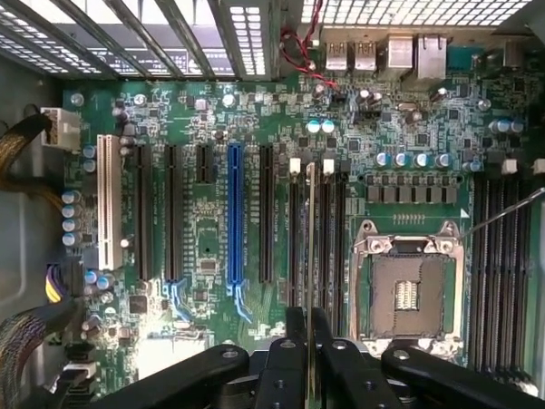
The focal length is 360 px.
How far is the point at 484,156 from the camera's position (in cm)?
23.6

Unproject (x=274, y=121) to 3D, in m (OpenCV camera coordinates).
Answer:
(0.001, -0.055, 0.238)

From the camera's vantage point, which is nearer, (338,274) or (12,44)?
(12,44)

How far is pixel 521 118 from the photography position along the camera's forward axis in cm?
23.6

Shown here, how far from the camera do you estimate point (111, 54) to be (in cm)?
19.7

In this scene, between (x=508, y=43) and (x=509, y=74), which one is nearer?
(x=508, y=43)

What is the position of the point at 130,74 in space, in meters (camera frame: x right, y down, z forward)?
(-0.091, -0.083, 0.230)

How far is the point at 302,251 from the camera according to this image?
0.783ft

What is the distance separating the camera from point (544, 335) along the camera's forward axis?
23.4 centimetres

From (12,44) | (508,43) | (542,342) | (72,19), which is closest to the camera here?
(72,19)

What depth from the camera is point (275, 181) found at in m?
0.238

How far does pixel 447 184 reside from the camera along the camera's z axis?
236mm

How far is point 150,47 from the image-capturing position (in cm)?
18.4

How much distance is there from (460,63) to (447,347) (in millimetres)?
190

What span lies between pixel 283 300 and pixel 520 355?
0.168 meters

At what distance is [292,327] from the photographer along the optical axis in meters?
0.126

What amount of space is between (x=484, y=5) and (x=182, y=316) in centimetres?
24.1

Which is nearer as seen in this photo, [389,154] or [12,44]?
[12,44]

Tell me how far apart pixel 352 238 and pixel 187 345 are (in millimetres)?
133

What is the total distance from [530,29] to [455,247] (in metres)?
0.133

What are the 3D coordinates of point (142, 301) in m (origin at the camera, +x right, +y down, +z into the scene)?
(-0.088, 0.066, 0.242)

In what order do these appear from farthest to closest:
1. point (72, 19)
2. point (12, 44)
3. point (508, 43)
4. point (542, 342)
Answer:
point (542, 342) → point (508, 43) → point (12, 44) → point (72, 19)

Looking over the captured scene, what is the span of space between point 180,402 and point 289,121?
18.8 centimetres
